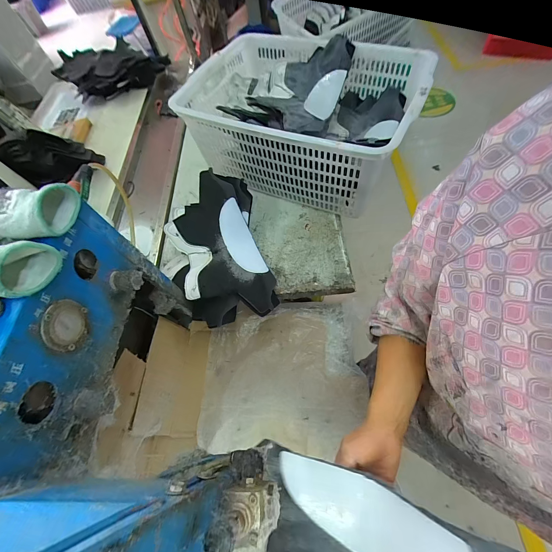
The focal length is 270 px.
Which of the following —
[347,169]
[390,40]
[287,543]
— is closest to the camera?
[287,543]

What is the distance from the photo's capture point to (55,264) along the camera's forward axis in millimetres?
290

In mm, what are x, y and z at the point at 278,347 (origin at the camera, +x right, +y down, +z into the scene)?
(7, 177, 658)

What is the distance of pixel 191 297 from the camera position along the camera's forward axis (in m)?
0.61

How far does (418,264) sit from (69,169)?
1040mm

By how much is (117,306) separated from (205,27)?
8.845 feet

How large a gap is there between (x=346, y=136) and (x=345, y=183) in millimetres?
211

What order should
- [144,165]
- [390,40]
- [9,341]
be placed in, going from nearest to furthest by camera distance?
[9,341]
[144,165]
[390,40]

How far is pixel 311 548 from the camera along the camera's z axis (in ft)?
1.09

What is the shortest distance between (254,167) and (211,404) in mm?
601

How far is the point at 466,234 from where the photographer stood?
0.21 m

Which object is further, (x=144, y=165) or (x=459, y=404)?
(x=144, y=165)

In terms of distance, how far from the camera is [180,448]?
58.2 cm

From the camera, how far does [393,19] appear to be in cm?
132.1

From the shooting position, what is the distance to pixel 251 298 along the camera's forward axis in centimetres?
62.5

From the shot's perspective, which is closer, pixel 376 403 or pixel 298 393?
pixel 376 403

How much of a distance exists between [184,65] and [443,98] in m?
1.73

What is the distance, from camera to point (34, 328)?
10.87 inches

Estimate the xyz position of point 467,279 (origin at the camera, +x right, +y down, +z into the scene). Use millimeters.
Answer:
(160, 3, 222)

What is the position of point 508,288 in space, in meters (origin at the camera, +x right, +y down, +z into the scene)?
(0.164, 0.009, 0.187)

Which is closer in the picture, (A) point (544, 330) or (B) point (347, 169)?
(A) point (544, 330)

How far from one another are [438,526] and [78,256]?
1.648 ft

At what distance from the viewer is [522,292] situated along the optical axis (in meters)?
0.18
